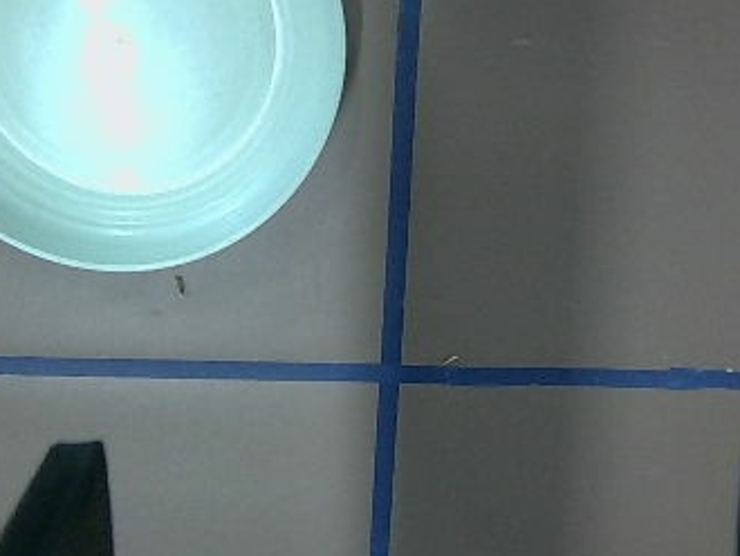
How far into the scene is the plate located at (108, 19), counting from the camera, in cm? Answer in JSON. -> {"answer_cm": 45.1}
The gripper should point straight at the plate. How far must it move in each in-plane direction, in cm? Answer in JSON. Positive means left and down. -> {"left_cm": 12.1, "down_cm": -5.7}
